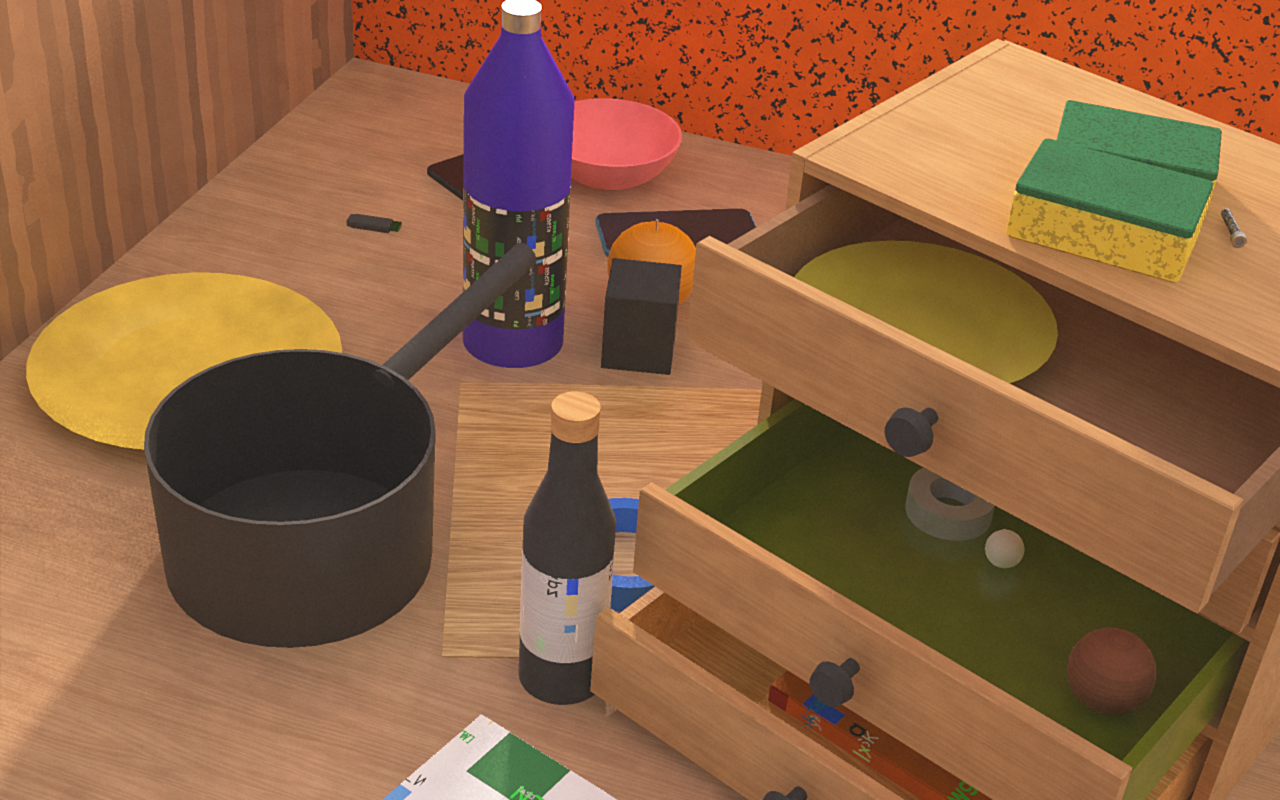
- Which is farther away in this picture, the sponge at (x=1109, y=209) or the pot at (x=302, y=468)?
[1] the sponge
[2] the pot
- [2] the pot
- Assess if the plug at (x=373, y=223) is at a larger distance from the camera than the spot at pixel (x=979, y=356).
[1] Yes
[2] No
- [1] Yes
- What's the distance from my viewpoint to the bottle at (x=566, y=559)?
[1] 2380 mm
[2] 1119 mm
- [2] 1119 mm
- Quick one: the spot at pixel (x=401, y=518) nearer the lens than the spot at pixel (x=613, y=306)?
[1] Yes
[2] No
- [1] Yes
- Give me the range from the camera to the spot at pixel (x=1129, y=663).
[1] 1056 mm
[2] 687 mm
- [1] 1056 mm
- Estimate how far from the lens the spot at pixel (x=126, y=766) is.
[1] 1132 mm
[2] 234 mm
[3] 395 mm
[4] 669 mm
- [1] 1132 mm
